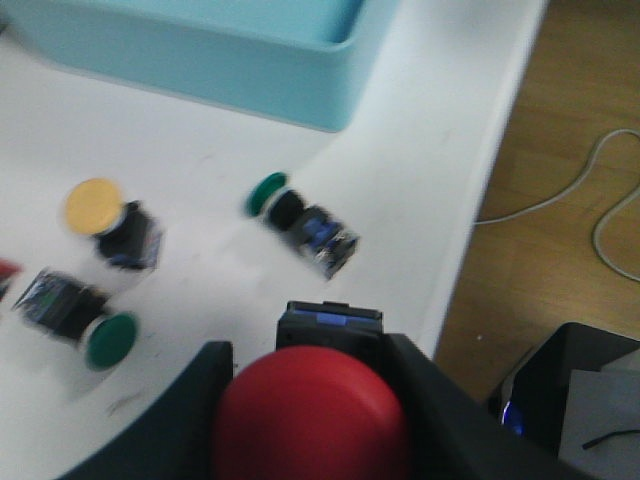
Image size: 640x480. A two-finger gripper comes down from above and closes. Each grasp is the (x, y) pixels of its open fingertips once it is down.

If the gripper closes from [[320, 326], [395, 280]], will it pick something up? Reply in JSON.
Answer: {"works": false, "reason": "misses"}

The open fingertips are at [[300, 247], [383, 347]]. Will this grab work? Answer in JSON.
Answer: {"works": false, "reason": "finger_hits_object"}

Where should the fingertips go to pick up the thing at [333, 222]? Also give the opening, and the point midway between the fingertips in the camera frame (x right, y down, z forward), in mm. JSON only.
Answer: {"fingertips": [[299, 275], [349, 220]], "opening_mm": 53, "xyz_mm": [3, 21, 342]}

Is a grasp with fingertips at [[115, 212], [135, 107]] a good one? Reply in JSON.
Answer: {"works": false, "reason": "finger_hits_object"}

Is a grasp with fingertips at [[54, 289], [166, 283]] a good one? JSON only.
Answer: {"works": false, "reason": "misses"}

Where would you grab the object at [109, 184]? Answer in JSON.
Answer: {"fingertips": [[98, 286], [133, 164]]}

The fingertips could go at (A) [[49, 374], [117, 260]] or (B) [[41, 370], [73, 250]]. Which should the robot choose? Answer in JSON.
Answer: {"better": "B", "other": "blocked"}

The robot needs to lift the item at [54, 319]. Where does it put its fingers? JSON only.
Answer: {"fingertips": [[21, 324], [148, 323]]}

